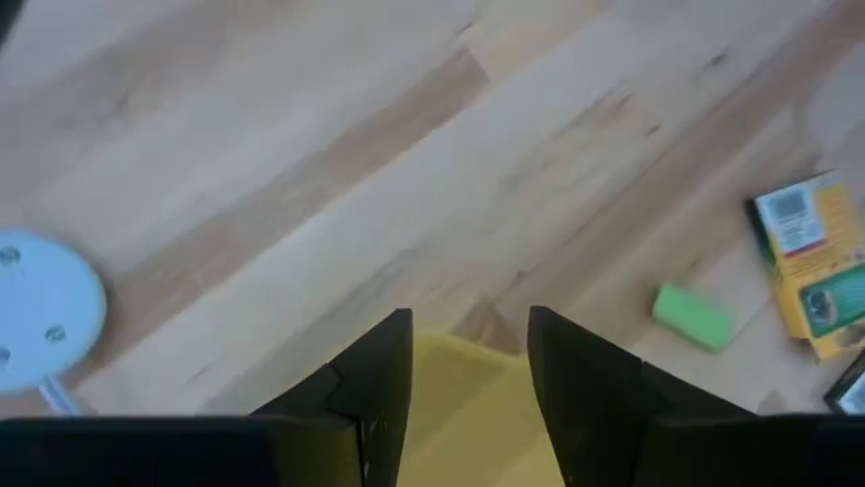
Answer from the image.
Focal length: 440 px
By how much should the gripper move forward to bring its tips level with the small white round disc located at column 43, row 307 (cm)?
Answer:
6.8 centimetres
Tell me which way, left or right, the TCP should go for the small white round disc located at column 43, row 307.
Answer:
left
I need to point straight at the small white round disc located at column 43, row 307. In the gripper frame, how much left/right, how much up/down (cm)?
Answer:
left 17.7 centimetres; down 3.2 centimetres
